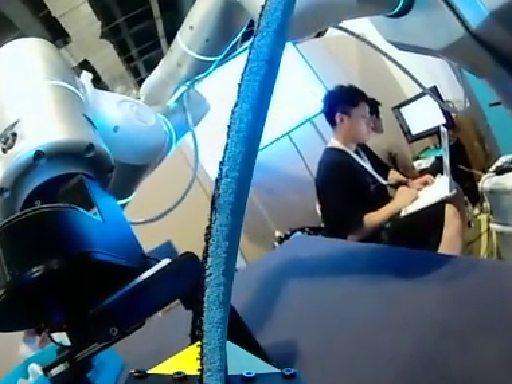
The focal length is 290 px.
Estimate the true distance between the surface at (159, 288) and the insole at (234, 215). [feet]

0.3 ft

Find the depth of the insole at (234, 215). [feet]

0.2 ft

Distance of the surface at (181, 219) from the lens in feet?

7.3 ft

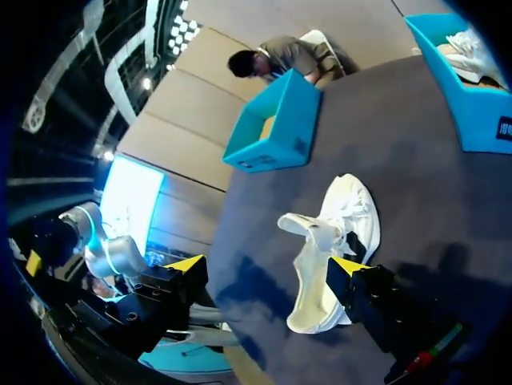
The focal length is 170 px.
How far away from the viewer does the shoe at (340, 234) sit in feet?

0.7 ft

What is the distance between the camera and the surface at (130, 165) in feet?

4.3 ft

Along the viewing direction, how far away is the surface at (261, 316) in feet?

1.3 ft

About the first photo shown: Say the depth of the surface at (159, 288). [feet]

0.5 ft

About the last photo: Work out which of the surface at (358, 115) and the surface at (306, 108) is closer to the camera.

The surface at (358, 115)

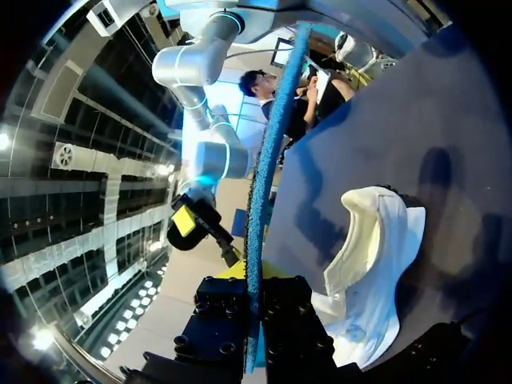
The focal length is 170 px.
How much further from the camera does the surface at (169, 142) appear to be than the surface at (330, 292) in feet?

17.9 ft

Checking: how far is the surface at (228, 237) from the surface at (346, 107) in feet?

1.5 ft

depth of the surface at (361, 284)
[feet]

0.4 ft

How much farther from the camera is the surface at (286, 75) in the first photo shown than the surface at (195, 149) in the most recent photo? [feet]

4.1 ft

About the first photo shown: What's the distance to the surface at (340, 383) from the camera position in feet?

0.8 ft

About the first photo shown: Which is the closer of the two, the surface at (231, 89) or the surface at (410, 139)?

The surface at (231, 89)

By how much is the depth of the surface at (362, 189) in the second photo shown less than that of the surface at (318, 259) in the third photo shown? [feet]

0.5 ft

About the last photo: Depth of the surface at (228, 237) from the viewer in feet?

1.0 ft

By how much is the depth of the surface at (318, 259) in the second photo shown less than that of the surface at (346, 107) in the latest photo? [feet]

0.4 ft

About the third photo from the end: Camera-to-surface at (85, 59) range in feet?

12.6 ft

